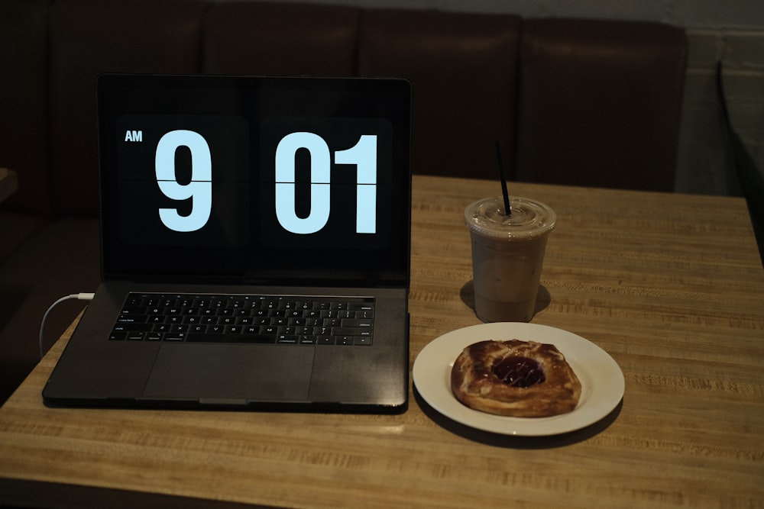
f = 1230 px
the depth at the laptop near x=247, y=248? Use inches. Around 52.2 inches.
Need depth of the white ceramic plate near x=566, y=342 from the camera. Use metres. The depth is 1.243 metres.
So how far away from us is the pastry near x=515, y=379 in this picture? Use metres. 1.169 metres or so.
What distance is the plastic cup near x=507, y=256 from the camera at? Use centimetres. It's 127.5 centimetres away.
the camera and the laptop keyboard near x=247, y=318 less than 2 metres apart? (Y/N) Y
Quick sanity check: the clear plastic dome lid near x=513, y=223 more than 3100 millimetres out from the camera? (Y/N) N
